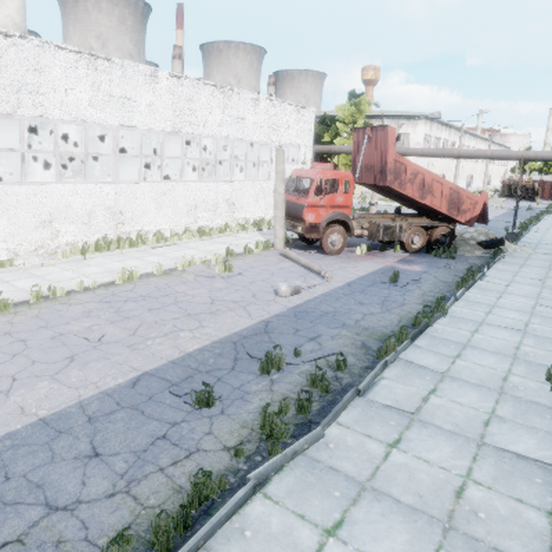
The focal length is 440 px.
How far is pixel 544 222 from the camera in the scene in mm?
39378

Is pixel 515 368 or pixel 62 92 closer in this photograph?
pixel 515 368

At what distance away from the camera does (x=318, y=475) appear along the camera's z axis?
20.4ft

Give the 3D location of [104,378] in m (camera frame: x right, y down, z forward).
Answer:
(-3.15, 1.82, 8.17)

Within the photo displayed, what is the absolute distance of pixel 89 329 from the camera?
10107mm

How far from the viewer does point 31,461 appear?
5.98 m

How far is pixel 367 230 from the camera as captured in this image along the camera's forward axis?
821 inches

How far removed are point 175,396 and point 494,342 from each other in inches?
308

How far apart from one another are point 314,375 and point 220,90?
1922cm

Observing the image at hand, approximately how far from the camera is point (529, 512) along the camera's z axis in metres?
5.89

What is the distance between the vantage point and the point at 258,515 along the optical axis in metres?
5.47

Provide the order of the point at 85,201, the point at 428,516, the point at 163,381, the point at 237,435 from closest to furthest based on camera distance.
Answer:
1. the point at 428,516
2. the point at 237,435
3. the point at 163,381
4. the point at 85,201

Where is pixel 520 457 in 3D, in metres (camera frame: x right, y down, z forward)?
(3.54, 2.58, 6.94)

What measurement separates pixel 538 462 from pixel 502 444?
48 centimetres

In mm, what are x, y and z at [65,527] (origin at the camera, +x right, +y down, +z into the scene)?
(-2312, 2713, 5054)

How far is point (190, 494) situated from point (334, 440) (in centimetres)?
242

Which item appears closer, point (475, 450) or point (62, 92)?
point (475, 450)

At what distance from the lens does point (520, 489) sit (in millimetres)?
6287

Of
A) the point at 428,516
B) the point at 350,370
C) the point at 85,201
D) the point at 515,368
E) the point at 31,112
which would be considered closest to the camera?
the point at 428,516

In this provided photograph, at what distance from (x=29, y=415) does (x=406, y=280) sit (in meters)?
12.9

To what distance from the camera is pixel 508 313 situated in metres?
13.5

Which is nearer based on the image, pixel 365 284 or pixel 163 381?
pixel 163 381

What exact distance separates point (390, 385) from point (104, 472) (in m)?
5.20
